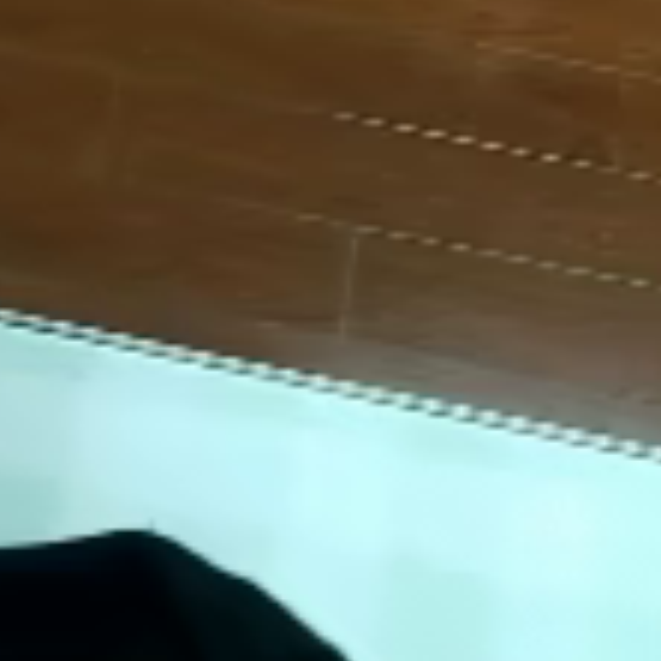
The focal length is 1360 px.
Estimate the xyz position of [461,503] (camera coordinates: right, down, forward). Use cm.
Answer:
(4.7, 6.3, 50.1)

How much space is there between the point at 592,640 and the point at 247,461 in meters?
0.137

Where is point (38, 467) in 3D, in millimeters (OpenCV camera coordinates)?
(-104, 49, 478)

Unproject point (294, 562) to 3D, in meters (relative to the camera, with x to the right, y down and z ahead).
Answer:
(-0.013, 0.082, 0.482)

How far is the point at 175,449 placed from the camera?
19.34 inches

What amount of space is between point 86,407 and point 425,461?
12.6 centimetres

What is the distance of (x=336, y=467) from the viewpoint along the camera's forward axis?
499 millimetres

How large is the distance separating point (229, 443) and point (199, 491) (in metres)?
0.022

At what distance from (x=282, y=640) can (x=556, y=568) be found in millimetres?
344

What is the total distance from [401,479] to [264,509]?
5.2 centimetres

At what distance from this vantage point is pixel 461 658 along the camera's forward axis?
479mm

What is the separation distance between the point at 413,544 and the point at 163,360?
0.372 ft

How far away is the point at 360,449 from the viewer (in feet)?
1.650

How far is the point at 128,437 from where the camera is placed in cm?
49.0

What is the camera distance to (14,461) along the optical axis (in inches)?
18.79

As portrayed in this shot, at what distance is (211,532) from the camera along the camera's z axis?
0.481 metres

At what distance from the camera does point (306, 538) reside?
19.14 inches

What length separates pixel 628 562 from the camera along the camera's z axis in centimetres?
50.5
